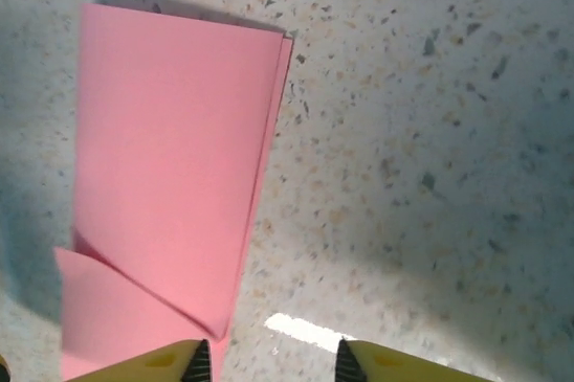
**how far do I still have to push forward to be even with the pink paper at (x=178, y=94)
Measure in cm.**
approximately 7.9 cm

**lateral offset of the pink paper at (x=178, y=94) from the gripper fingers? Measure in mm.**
left 33 mm

